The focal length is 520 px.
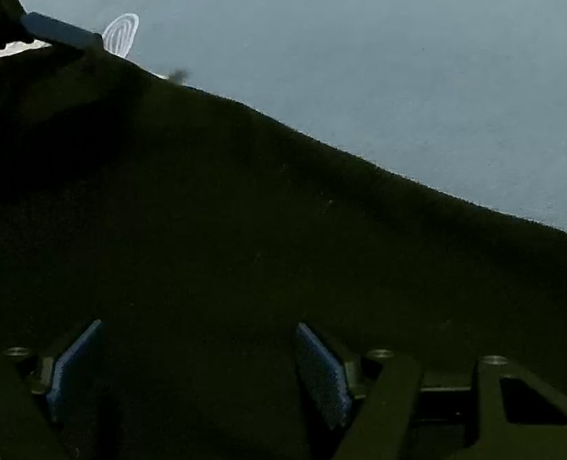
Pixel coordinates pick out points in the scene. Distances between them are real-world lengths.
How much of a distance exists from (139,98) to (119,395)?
0.17 metres

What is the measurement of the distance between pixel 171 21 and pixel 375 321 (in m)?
0.27

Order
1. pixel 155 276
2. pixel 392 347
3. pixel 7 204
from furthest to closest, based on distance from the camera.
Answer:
pixel 7 204 > pixel 155 276 > pixel 392 347

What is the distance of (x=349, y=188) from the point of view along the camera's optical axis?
0.21 meters

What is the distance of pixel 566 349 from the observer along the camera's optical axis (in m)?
0.15

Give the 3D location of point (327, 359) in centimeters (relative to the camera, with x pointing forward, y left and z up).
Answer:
(11.2, -1.0, -2.9)

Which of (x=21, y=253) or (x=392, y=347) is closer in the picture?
(x=392, y=347)

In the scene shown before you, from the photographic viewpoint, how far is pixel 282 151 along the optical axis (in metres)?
0.23

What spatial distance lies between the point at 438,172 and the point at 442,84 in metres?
0.06

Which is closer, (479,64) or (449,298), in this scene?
(449,298)

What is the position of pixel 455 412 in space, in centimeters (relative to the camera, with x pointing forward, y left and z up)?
(9.6, -3.5, -3.6)

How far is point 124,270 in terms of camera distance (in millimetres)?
202

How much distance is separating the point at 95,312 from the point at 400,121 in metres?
0.16

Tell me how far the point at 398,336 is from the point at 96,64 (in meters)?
0.25

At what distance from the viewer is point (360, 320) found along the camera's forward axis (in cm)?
17.3

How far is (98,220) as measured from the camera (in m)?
0.22

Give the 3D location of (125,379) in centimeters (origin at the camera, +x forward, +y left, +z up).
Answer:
(17.2, 5.5, -5.3)

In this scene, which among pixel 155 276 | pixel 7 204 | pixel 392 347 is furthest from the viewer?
pixel 7 204

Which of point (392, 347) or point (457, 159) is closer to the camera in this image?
point (392, 347)

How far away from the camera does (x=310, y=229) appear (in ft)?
0.66

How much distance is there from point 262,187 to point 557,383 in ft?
0.46

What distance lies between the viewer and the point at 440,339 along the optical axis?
0.16 m

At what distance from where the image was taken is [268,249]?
0.20 m
